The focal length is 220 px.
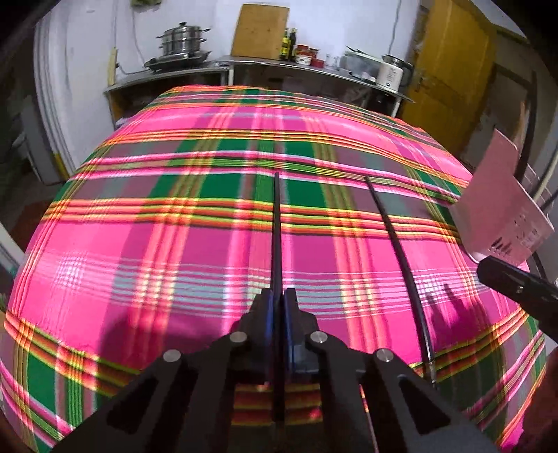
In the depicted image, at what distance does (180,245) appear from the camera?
0.142 metres

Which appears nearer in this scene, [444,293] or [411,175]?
[444,293]

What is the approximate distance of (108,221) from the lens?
14.3 centimetres

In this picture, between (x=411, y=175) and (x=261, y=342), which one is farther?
(x=411, y=175)

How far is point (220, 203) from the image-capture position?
17.0 centimetres

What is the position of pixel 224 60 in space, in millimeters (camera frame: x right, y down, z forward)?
(-264, -920, 795)

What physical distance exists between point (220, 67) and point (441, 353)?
1.224m

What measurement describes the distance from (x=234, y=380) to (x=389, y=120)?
0.607 m

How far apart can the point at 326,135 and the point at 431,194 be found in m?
0.169

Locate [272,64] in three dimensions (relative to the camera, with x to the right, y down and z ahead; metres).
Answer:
(-0.018, -0.877, 0.812)

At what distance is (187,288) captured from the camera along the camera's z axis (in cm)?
12.3

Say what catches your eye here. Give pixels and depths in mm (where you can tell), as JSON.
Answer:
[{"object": "yellow door", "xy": [450, 70]}, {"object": "kettle", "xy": [392, 73], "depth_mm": 818}, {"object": "pink plaid tablecloth", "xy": [174, 251], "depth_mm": 138}, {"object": "steel counter", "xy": [265, 60]}, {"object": "black chopstick", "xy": [276, 223], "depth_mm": 165}, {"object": "steamer pot", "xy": [181, 38]}]

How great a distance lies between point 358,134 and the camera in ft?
0.965

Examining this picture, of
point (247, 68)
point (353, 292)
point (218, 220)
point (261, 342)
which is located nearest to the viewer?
point (261, 342)

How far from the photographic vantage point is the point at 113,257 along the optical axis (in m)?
0.126

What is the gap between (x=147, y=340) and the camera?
3.87 inches

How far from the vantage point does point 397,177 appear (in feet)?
0.773

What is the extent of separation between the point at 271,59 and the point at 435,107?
1.213 meters
